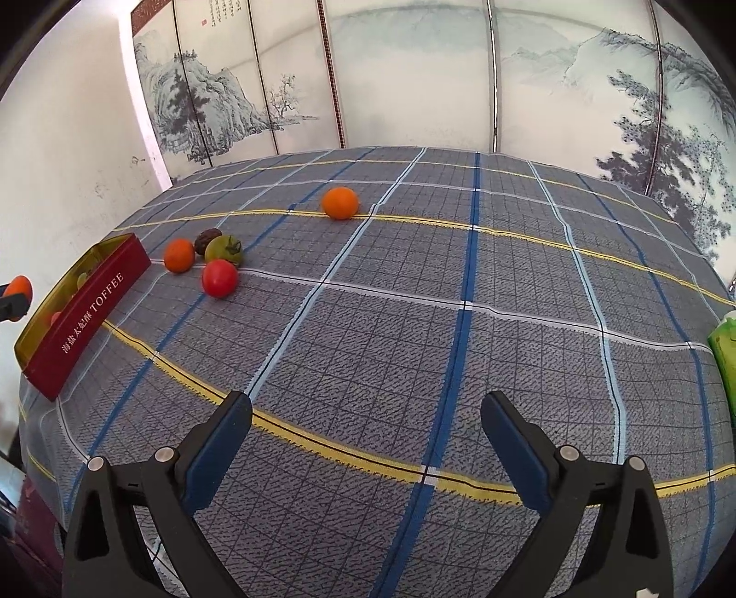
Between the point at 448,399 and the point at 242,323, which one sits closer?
the point at 448,399

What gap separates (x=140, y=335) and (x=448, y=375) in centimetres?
25.1

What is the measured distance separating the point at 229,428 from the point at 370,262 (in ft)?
0.544

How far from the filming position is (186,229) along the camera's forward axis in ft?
1.133

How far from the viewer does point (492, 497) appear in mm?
93

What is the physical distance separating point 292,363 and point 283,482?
0.230 feet

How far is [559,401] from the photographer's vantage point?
117 mm

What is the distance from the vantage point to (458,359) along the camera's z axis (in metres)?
0.147

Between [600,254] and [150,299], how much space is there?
45.5 centimetres

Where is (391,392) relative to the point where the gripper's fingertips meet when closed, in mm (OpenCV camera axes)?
(11, 4, 10)

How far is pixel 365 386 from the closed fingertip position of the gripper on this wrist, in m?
0.014

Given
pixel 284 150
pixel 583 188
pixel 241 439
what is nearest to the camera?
pixel 241 439

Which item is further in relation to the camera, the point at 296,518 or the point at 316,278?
the point at 316,278

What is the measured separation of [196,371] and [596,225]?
1.365 ft

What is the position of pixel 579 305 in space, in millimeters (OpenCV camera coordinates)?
(153, -5, 162)

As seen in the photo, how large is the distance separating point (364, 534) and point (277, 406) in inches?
3.11

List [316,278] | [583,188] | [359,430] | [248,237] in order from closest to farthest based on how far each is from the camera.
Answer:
[359,430] → [316,278] → [248,237] → [583,188]

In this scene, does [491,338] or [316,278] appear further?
[316,278]

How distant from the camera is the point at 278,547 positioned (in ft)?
0.284

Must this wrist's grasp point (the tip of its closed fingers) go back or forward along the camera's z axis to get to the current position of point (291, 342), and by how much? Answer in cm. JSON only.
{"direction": "forward", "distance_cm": 4.1}

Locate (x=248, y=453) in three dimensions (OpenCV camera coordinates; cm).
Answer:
(-6.0, 7.1, 12.1)

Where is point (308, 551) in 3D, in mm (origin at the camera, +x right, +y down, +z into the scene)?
(-24, 101, 85)

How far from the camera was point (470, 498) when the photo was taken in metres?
0.094

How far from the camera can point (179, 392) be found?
149 millimetres

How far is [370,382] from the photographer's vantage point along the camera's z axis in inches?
5.69

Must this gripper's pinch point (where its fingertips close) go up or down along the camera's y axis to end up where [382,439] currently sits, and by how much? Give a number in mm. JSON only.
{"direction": "down", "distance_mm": 22}

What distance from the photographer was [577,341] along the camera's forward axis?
14.1cm
